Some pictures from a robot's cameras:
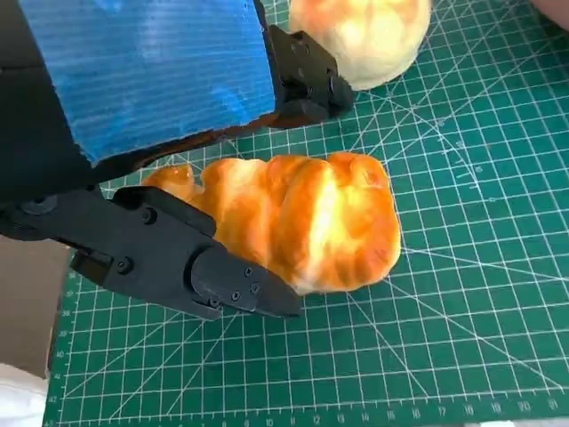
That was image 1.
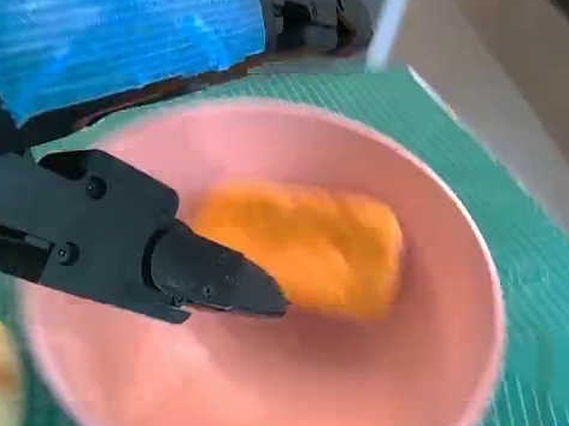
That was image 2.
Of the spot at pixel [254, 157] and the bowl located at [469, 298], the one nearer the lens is the bowl located at [469, 298].
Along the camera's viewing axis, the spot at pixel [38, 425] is 9 in out.
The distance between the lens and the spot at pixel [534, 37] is 90 in.
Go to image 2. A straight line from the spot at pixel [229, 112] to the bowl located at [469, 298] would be 6 in long.
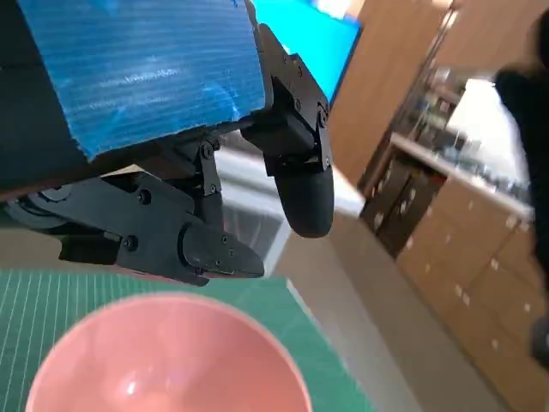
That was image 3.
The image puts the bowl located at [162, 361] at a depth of 13 in.
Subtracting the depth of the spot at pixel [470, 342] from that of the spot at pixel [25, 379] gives -66 in.
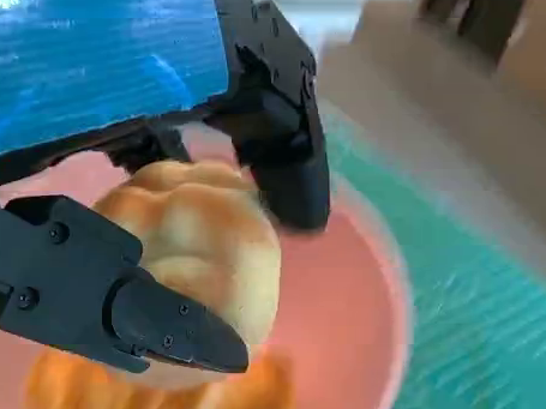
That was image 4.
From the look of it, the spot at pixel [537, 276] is 14 in from the camera.
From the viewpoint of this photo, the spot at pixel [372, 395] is 6 in away.
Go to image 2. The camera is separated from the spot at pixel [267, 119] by 10 in.
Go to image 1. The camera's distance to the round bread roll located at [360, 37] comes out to 6 in.
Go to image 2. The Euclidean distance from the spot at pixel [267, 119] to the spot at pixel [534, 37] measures 99 in.
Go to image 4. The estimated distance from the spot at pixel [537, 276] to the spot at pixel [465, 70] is 101 in.
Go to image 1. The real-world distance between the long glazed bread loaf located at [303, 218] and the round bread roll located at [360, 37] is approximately 4 in.
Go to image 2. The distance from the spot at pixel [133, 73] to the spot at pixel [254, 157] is 8 in.
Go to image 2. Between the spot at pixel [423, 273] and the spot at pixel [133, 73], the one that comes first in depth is the spot at pixel [133, 73].
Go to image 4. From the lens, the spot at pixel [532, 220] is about 63 in away.
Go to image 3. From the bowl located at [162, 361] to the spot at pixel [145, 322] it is 2 in.
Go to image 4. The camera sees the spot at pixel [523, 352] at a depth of 11 in.
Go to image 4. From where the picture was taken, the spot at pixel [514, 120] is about 87 in away.
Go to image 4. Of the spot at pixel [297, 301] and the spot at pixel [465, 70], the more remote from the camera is the spot at pixel [465, 70].
